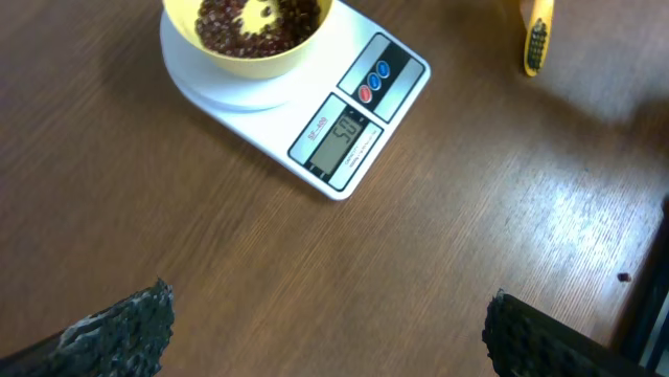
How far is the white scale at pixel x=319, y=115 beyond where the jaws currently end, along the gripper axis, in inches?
That'd be 8.4 in.

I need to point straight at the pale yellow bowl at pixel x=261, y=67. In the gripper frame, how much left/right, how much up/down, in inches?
Aligning the claw with the pale yellow bowl at pixel x=261, y=67 in the end effector's frame takes 2.0 in to the left and 1.7 in up.

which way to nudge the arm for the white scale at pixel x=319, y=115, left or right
I'm going with left.

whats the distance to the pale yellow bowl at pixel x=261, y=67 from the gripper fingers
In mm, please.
Around 191 mm to the pale yellow bowl at pixel x=261, y=67.

